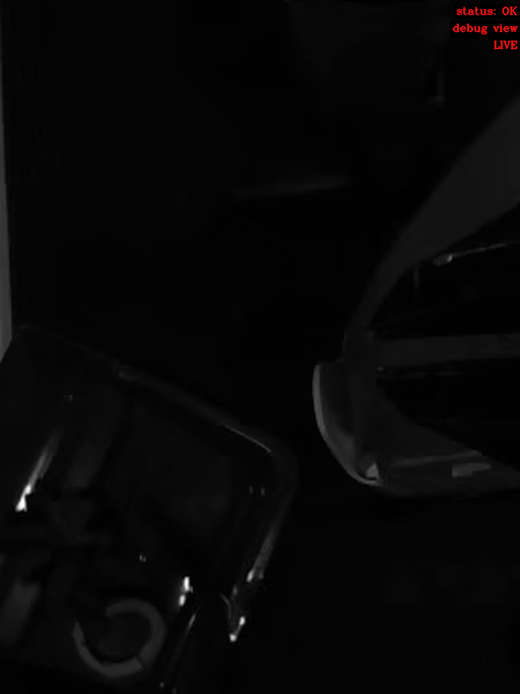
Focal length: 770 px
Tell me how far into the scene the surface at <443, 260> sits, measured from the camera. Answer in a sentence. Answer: In this image, the depth of the surface at <443, 260> is roughly 0.089 meters.
